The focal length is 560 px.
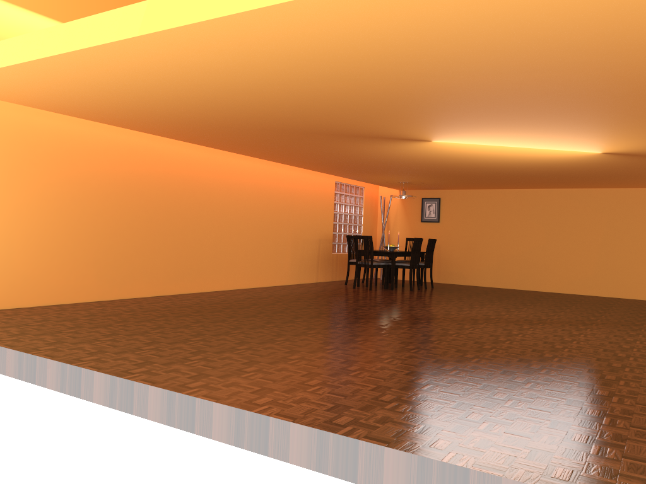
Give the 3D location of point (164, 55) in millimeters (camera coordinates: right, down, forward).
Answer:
(-868, -1027, 3073)

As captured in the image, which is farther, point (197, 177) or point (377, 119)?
point (197, 177)

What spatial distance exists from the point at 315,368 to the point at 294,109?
2.05 meters

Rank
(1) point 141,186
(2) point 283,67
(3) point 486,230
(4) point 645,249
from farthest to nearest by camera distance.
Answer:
(3) point 486,230, (4) point 645,249, (1) point 141,186, (2) point 283,67

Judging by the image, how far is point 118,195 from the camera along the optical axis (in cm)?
584

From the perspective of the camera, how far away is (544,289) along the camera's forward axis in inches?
366

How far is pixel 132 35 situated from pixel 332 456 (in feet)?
7.25

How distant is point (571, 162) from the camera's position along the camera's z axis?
6.29 meters

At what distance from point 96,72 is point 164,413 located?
2148 mm

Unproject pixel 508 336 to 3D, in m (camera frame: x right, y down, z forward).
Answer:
(1.52, 0.78, 4.58)

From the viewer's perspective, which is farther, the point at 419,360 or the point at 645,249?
the point at 645,249

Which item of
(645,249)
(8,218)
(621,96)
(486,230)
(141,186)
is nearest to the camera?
(621,96)

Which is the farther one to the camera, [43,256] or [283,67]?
[43,256]

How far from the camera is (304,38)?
271 cm

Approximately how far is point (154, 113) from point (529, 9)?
10.6 feet

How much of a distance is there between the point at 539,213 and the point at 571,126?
519 centimetres

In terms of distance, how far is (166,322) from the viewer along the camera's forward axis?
180 inches

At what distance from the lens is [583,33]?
251 cm

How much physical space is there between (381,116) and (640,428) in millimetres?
2827

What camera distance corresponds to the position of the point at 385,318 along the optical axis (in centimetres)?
534

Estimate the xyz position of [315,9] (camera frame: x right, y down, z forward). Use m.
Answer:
(-0.03, -0.98, 2.36)

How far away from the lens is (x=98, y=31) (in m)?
2.95

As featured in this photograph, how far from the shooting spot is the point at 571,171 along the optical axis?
702 cm
